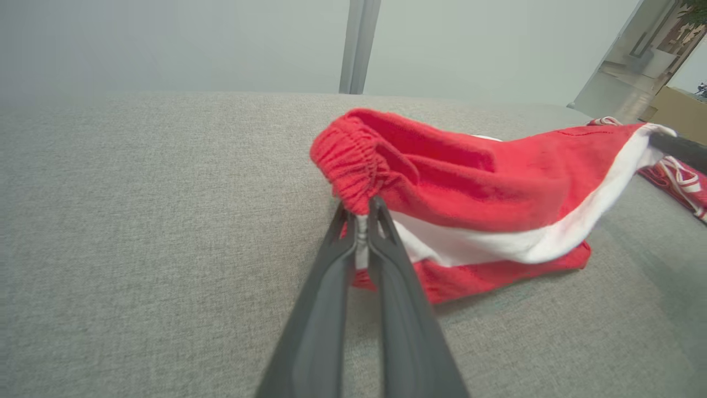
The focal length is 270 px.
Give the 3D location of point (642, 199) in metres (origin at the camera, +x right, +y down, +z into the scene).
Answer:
(0.339, 0.013, 0.304)

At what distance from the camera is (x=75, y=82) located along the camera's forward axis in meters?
0.496

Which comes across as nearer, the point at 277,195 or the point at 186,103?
the point at 277,195

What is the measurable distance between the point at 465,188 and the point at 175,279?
16.1 cm

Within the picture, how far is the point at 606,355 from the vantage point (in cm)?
16.3

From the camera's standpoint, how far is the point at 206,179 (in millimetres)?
206

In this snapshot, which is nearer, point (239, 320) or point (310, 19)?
point (239, 320)

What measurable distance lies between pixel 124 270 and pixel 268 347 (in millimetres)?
94

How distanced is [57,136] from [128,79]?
40.7cm

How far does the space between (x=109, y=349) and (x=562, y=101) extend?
1.405m

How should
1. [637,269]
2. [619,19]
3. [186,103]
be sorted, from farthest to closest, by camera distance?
1. [619,19]
2. [186,103]
3. [637,269]

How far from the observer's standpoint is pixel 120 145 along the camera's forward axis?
22.2 centimetres

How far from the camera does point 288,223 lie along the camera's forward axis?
7.41 inches

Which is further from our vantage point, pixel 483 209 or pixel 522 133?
pixel 522 133

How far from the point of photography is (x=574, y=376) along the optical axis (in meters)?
0.151

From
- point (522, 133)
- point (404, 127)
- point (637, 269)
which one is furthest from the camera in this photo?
point (522, 133)

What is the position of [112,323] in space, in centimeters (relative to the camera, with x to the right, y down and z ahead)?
(-12.1, 6.7, 12.6)

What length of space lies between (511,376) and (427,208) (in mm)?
115

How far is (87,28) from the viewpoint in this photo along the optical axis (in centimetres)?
45.3

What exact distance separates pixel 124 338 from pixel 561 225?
0.804 ft

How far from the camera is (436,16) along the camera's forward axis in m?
0.675

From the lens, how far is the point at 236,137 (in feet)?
0.834

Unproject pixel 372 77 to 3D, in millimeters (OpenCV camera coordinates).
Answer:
(46, -303, 726)
